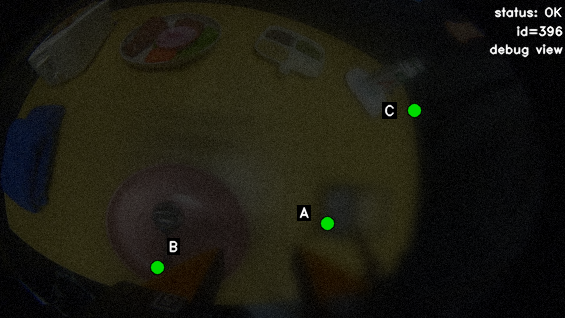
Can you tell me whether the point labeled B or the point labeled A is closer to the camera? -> The point labeled B.
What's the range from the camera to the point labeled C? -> About 29.7 in.
